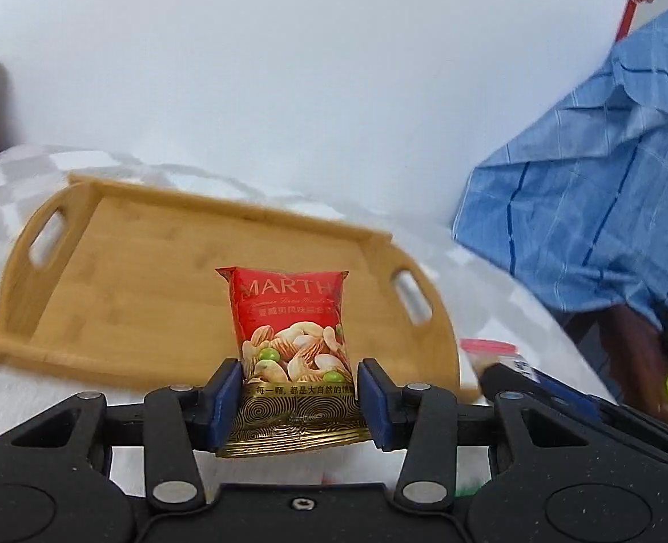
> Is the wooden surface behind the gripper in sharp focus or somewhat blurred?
Somewhat blurred
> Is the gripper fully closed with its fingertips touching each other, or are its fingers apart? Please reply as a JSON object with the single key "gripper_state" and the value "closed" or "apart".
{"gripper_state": "apart"}
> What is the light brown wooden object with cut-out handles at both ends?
A wooden serving tray
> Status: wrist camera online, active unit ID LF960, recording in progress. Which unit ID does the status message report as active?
LF960
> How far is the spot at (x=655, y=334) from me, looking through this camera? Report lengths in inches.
About 23.9 inches from the camera.
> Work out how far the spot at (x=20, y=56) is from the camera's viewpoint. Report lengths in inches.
Estimated at 17.5 inches.
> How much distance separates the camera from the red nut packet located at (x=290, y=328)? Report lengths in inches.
It's 6.0 inches away.
